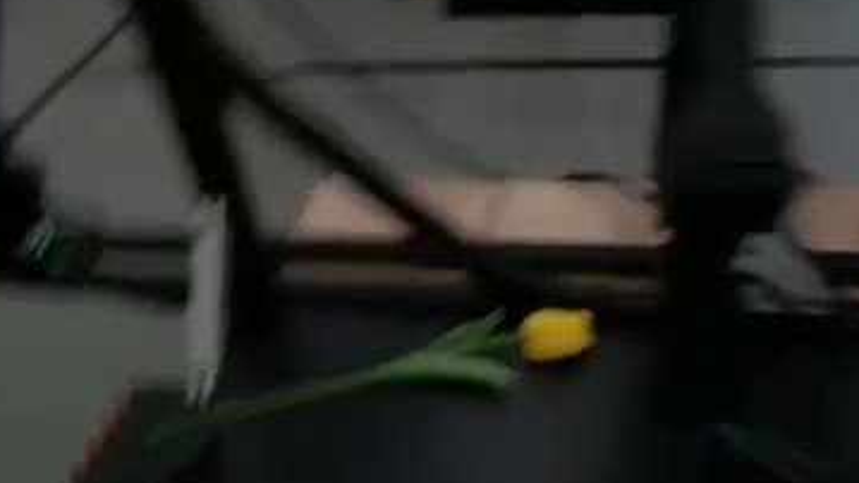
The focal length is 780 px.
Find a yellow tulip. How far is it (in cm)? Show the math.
Position in the image: (558, 333)
Edges: (520, 335), (594, 335)
Span in the image = 594 - 520 = 74 px
Physical span ≈ 5.3 cm
Depth = focal length · physical span / span in the image = 780 · 5.3 / 74 = 55.9 cm
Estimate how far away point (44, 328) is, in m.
2.01
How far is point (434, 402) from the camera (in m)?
0.56
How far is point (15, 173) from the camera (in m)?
0.67
